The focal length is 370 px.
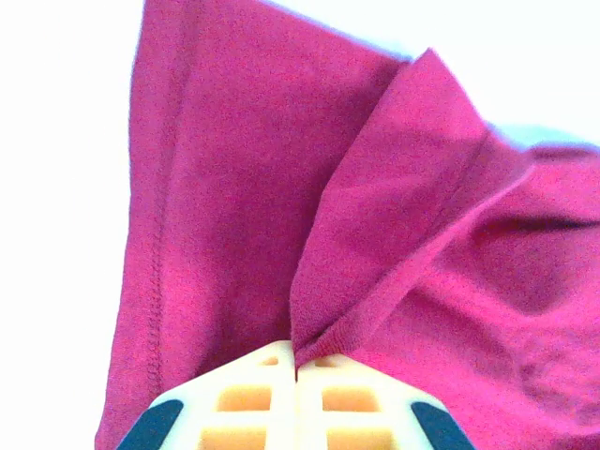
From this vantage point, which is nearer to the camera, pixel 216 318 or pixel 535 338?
pixel 216 318

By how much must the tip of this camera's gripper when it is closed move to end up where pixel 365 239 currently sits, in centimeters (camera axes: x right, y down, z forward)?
(2.8, -3.0, 5.5)

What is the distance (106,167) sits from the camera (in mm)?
172

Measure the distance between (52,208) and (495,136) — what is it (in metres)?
0.211

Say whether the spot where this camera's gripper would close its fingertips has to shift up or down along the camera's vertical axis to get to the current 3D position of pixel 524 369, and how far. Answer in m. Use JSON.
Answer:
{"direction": "down", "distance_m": 0.034}

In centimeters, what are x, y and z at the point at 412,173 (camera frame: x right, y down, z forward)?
(5.2, -2.4, 16.1)

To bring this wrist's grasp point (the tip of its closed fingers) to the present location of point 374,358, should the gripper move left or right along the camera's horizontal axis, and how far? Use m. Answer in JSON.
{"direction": "right", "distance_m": 0.033}

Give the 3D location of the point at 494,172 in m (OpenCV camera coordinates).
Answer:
(0.091, -0.025, 0.166)

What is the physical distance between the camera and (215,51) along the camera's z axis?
0.504 ft

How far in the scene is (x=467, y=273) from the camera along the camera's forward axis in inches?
6.51

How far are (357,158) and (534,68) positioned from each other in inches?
4.95

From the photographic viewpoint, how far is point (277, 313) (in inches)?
6.18

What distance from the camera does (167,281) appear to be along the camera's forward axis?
0.152 meters

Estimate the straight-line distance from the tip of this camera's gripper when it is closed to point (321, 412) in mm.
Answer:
33

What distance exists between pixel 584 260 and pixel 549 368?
5.5 cm

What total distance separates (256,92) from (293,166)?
0.035 m

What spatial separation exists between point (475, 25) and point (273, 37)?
0.114 m

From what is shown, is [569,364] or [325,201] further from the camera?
[569,364]

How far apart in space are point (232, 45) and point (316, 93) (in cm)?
4.1

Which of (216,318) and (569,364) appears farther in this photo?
(569,364)

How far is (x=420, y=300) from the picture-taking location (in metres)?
0.162

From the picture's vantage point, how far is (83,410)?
173 mm

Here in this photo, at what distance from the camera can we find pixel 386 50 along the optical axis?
187mm

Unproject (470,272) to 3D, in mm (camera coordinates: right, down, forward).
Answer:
(80, 20, 166)

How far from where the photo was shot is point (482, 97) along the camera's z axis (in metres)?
0.195
